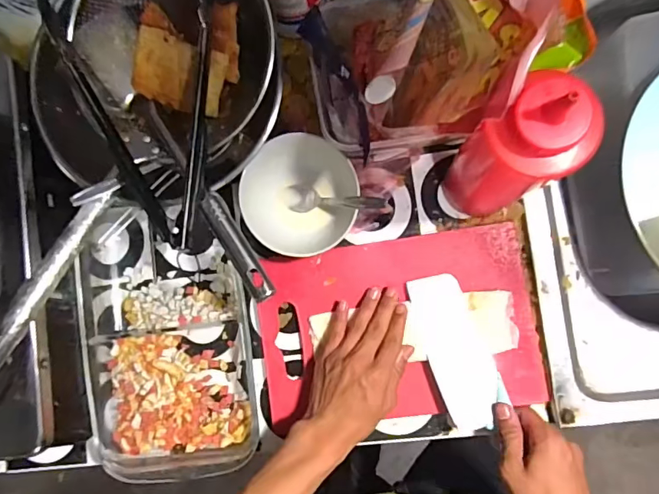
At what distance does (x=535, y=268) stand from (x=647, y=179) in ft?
0.40

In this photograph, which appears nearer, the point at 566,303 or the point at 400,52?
the point at 400,52

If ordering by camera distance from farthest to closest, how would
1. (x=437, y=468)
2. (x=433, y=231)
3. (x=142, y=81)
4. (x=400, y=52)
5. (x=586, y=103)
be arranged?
(x=437, y=468) → (x=433, y=231) → (x=142, y=81) → (x=400, y=52) → (x=586, y=103)

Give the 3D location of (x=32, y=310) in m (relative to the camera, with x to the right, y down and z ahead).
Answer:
(-0.258, 0.055, 0.393)

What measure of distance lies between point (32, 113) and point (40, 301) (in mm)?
191

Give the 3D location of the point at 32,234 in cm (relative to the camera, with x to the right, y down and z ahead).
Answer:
(-28.1, -1.2, 42.8)

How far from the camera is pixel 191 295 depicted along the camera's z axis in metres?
0.51

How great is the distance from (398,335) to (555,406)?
168 millimetres

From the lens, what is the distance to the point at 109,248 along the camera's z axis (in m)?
0.52

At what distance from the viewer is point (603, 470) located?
1195mm

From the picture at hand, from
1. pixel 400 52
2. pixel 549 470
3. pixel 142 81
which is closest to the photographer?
pixel 400 52

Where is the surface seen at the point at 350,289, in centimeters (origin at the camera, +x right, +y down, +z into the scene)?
(2.3, 4.6, 50.0)

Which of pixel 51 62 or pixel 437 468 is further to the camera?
pixel 437 468

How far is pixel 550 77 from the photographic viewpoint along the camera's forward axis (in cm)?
27.7

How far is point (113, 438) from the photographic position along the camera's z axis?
485mm

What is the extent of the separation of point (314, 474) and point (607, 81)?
470 mm

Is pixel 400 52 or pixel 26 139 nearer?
pixel 400 52

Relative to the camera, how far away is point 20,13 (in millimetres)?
511

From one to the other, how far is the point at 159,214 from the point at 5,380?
0.663 ft

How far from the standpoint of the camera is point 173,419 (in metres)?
0.49

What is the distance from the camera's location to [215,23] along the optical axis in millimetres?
437

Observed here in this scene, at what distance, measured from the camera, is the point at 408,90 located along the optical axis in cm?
47.0

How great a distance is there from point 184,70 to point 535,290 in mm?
406
